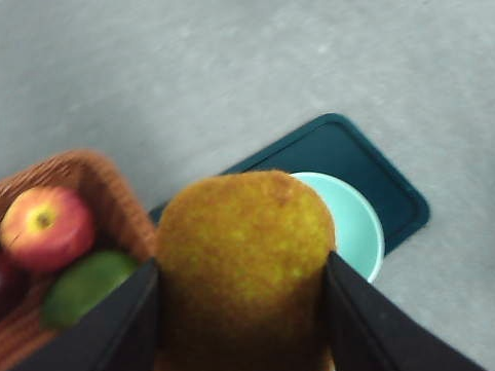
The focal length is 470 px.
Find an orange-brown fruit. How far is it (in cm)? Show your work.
Position in the image: (246, 238)
Edge pixels: (162, 284), (320, 290)
Span in the image = √((320 − 162)² + (290 − 284)²) = 158 px
Physical span ≈ 3.7 cm
Distance from the camera = focal length × physical span ÷ span in the image = 470 × 3.7 ÷ 158 = 11.0 cm
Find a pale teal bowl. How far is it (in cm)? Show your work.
Position in the image: (357, 228)
Edge pixels: (322, 174), (378, 271)
Span in the image = √((378 − 322)² + (271 − 174)²) = 112 px
Physical span ≈ 10.2 cm
Distance from the camera = focal length × physical span ÷ span in the image = 470 × 10.2 ÷ 112 = 42.8 cm
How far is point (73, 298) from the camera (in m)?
0.360
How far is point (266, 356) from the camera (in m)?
0.101
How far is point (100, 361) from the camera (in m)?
0.079
